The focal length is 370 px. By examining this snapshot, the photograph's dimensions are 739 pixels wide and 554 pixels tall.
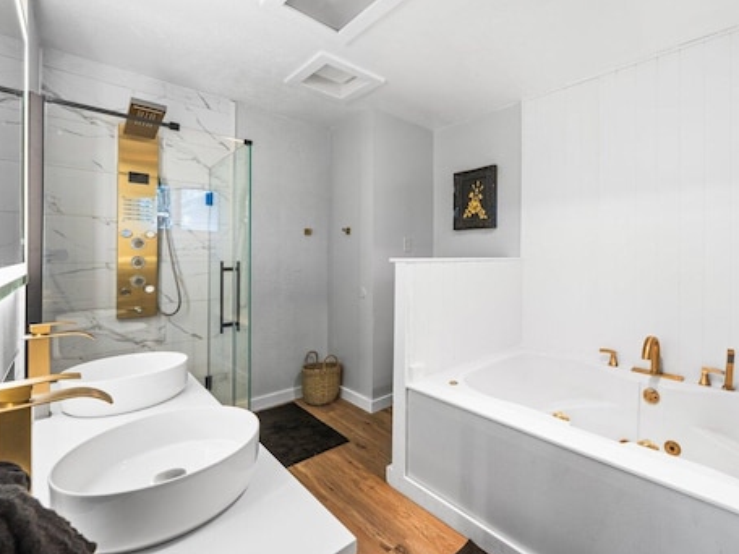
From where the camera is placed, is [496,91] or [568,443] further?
[496,91]

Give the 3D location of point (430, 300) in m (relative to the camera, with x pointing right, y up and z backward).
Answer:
(0.37, -0.12, -2.10)

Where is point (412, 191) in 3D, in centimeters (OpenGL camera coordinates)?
(41, 75, -316)

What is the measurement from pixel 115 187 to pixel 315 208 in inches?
67.1

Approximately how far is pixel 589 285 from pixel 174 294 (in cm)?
236

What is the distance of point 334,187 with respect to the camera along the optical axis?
3.38 m

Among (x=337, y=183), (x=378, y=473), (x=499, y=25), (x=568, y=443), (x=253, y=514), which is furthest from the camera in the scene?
(x=337, y=183)

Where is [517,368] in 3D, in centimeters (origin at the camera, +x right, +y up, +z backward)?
(99, -59, -236)

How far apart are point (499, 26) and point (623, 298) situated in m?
1.68

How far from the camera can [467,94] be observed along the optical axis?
2.49 m

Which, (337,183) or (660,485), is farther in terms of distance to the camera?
(337,183)

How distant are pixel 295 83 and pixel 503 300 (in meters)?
2.02

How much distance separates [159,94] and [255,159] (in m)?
0.69

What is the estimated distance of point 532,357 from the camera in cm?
240

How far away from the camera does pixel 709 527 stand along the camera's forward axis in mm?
1020

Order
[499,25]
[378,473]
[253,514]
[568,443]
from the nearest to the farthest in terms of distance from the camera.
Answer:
[253,514], [568,443], [499,25], [378,473]

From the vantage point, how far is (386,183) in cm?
300

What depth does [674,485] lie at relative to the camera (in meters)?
1.08

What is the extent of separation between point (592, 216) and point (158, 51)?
274 cm

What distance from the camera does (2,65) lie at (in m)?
0.86

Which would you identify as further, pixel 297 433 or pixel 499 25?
pixel 297 433

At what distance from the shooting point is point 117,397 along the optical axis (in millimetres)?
1319

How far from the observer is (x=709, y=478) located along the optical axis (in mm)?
1069
